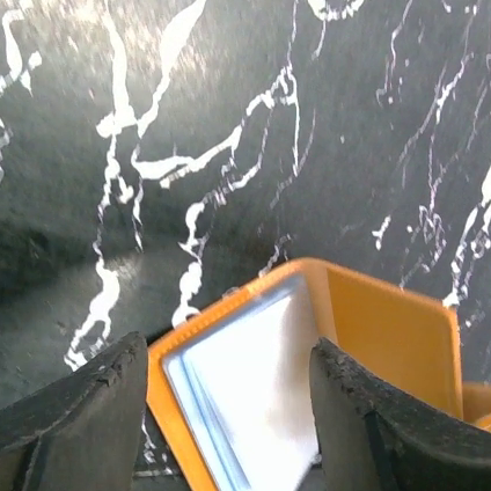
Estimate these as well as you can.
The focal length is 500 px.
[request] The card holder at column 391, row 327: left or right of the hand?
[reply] right
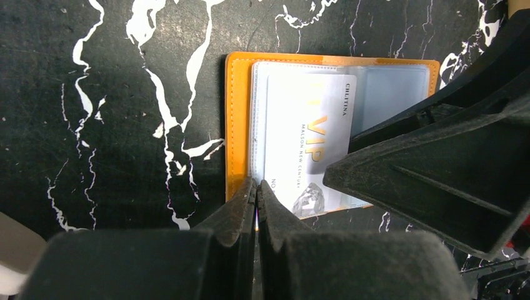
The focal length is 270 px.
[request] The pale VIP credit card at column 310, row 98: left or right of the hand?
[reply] right
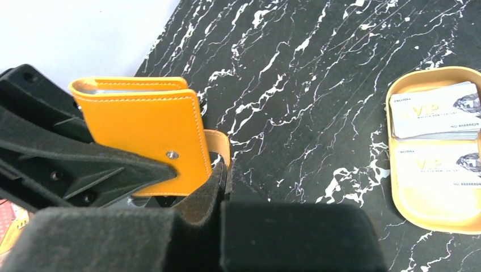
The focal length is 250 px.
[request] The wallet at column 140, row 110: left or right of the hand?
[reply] left
